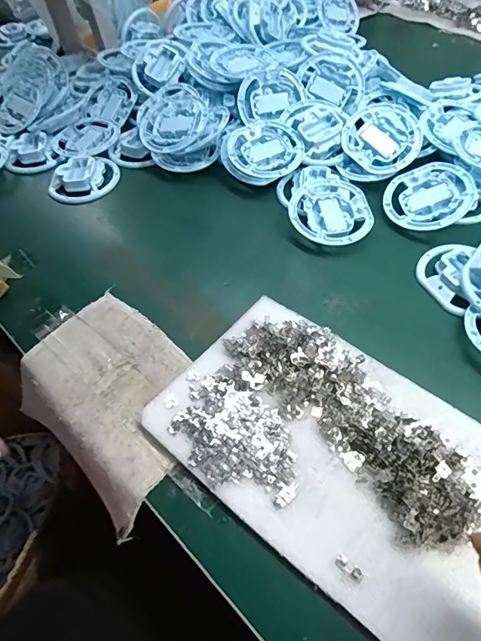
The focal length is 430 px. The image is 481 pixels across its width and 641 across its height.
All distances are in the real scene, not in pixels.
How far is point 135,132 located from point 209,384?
0.475m

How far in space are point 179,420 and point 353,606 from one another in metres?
0.192

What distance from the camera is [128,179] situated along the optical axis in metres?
0.659

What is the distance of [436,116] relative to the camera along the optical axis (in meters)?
0.604

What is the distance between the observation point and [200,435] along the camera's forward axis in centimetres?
38.7

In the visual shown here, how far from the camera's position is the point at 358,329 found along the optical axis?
0.461 meters

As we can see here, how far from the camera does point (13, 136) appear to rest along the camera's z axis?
762 millimetres

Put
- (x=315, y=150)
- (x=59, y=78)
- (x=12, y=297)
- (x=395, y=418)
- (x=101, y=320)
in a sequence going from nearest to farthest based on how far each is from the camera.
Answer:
(x=395, y=418), (x=101, y=320), (x=12, y=297), (x=315, y=150), (x=59, y=78)

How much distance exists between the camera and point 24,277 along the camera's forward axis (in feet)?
1.783

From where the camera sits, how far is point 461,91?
2.185ft

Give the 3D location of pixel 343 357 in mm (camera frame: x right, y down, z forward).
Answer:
(101, 35, 419)

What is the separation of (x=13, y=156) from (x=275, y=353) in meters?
0.587

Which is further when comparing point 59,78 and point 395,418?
point 59,78

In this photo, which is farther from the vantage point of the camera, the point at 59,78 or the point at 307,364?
the point at 59,78

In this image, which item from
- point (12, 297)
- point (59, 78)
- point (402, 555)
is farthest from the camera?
point (59, 78)

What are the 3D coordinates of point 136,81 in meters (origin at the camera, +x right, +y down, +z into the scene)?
(-0.180, -0.413, 0.712)

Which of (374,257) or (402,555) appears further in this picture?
(374,257)

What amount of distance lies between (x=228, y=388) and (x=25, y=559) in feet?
1.070

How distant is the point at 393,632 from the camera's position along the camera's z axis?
1.027 feet

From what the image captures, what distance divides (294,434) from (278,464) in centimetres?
3.0

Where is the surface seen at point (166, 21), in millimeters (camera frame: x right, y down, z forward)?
(-153, -624, 848)

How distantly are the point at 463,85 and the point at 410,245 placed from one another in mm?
376

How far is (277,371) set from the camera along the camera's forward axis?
41.5 centimetres
